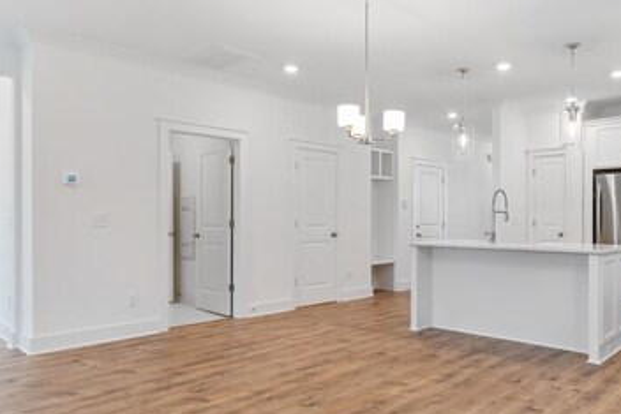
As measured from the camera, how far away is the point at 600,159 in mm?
6420

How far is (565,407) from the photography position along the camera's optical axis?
2.99 metres

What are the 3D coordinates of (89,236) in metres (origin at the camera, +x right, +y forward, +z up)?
(-2.01, 5.25, -0.28)

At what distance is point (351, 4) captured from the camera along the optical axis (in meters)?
3.91

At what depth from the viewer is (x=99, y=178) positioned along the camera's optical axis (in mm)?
5309

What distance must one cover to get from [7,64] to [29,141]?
2.64ft

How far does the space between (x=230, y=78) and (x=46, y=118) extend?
1904 millimetres

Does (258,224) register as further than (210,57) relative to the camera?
Yes

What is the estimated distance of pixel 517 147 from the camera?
7199 millimetres

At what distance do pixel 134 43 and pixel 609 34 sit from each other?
430 cm

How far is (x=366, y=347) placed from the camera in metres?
4.64

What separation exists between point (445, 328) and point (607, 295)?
1.69 m

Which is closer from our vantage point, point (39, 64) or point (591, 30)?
point (591, 30)

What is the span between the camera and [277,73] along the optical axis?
5935 millimetres

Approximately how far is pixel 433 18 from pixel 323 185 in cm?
342

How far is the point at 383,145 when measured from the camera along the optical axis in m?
8.22

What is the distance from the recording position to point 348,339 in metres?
5.02

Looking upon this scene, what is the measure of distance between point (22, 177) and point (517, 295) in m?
4.66

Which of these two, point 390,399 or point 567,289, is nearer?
point 390,399

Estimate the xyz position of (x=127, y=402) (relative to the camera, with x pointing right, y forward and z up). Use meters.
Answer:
(-1.14, 3.56, -1.26)

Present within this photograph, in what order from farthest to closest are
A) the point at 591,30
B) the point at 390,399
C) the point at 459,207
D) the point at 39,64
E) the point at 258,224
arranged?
the point at 459,207
the point at 258,224
the point at 39,64
the point at 591,30
the point at 390,399

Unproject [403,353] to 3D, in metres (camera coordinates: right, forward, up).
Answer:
(0.81, 4.39, -1.26)

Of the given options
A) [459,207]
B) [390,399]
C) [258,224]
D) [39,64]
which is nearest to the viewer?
[390,399]
